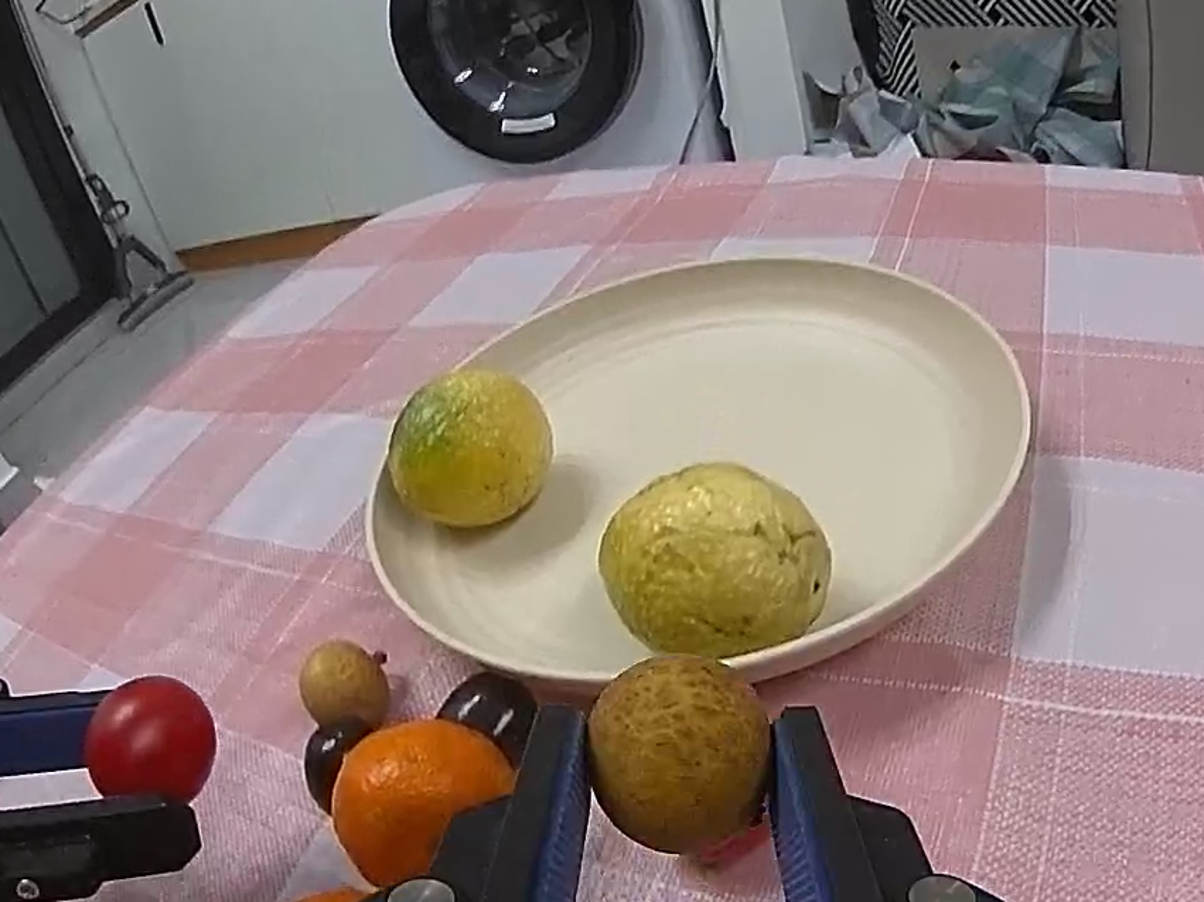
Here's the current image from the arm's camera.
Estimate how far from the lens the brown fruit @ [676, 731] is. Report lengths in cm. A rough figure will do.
11 cm
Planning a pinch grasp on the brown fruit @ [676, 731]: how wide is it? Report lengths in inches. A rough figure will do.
1 in
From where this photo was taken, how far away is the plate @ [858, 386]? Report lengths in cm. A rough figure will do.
28 cm
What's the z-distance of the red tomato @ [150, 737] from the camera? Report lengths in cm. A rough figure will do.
15 cm
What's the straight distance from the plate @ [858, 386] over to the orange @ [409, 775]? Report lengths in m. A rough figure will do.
0.19 m
